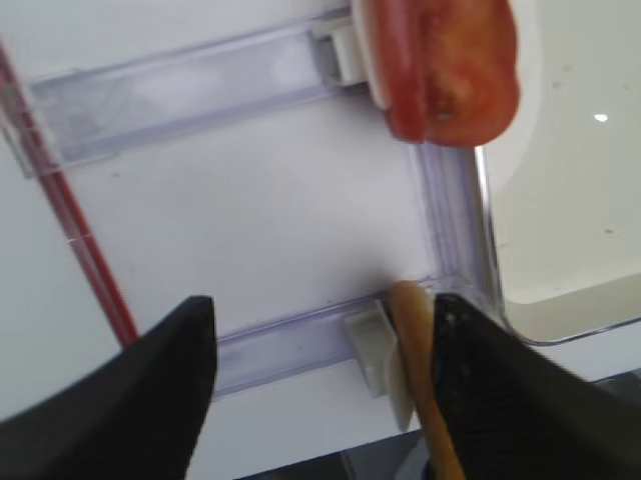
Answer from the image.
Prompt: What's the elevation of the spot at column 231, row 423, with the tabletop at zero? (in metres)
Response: 0.000 m

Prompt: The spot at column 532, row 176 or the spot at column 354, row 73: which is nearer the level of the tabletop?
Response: the spot at column 532, row 176

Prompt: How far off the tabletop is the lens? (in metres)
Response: 0.221 m

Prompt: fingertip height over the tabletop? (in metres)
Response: 0.119 m

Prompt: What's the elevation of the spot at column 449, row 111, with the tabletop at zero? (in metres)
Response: 0.037 m

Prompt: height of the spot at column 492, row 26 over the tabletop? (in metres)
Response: 0.049 m

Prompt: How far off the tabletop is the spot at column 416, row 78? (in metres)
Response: 0.060 m

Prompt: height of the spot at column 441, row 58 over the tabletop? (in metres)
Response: 0.040 m

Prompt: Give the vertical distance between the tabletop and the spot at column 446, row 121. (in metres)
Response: 0.035 m

